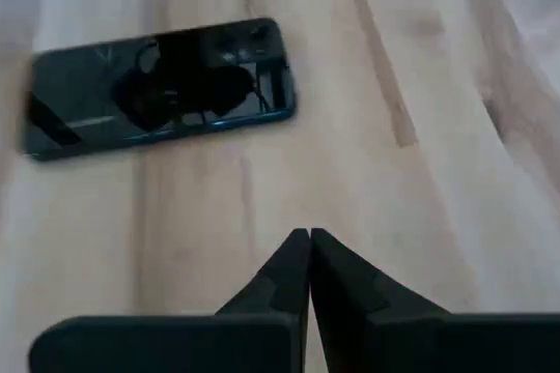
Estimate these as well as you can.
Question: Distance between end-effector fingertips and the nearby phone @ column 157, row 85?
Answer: roughly 14.2 cm

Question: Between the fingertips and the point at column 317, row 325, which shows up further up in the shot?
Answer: the fingertips

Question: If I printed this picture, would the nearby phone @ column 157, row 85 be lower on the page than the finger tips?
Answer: no

